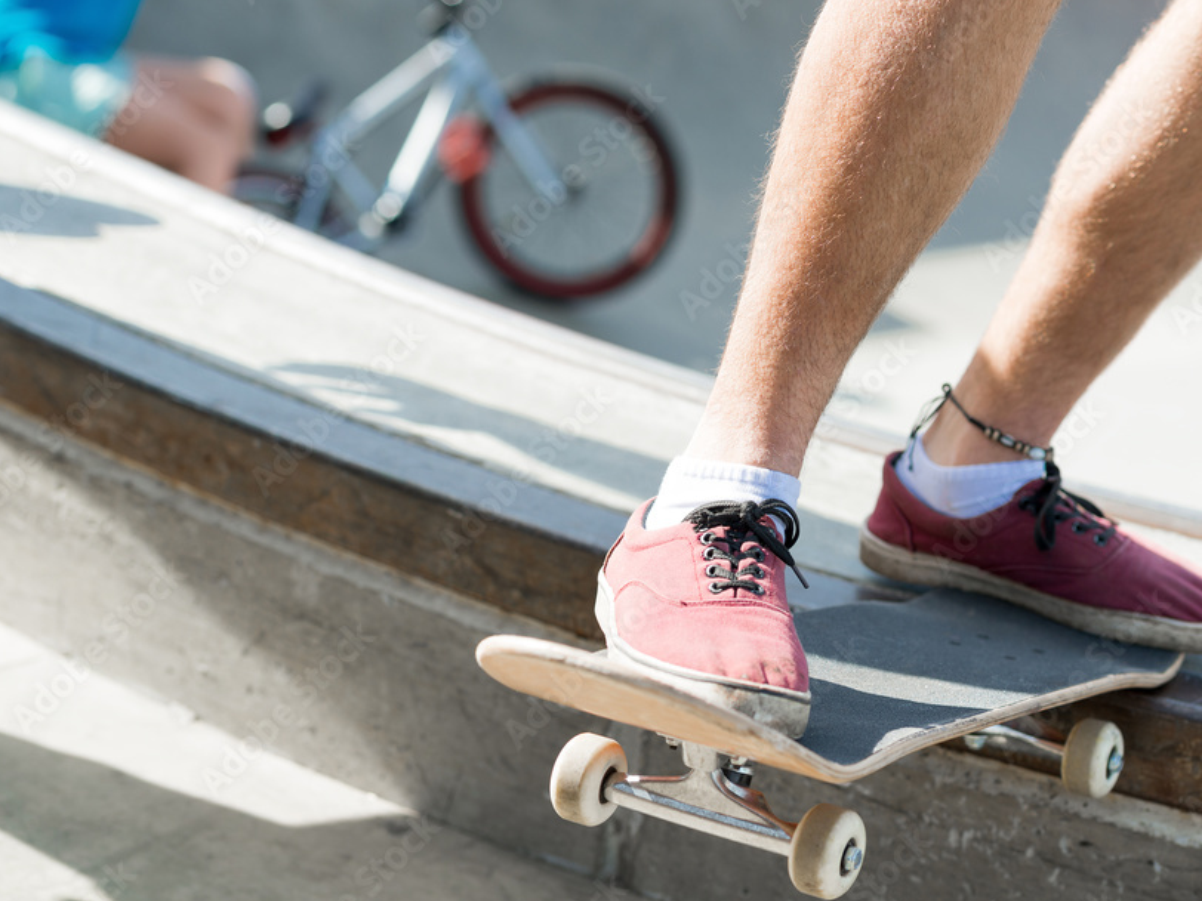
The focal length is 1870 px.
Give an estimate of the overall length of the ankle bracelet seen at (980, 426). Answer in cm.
Around 11.0 cm
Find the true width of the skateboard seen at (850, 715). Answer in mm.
Around 191 mm
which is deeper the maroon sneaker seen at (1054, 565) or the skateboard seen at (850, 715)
The maroon sneaker
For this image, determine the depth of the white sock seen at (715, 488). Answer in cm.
Around 128.0 cm
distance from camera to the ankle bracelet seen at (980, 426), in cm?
Around 147.3 cm
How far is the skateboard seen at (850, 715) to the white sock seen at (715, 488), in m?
Around 0.179 m
